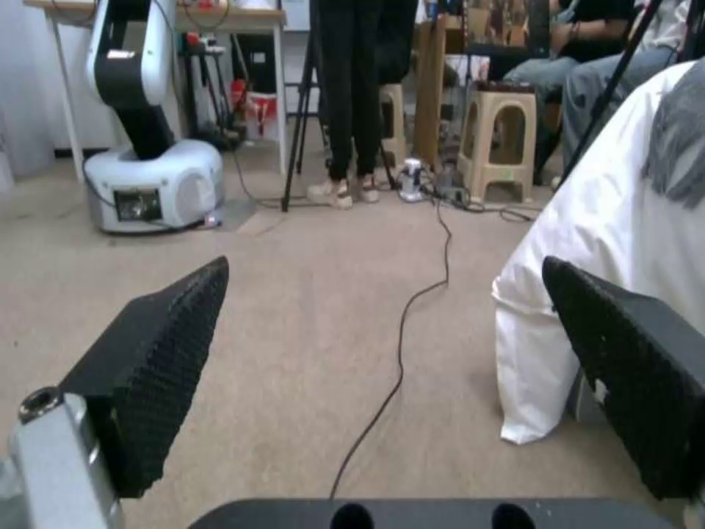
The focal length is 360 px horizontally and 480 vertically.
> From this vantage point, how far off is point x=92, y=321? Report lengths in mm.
Somewhere near 1014 millimetres.
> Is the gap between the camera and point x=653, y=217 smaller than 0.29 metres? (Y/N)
N
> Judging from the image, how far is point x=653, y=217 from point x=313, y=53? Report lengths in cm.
roughly 151.5 centimetres
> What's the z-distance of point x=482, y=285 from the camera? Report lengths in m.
Around 1.206 metres.
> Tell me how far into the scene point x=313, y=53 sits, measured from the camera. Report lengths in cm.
Estimated at 171.2 centimetres.
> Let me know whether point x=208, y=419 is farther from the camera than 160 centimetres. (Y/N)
N
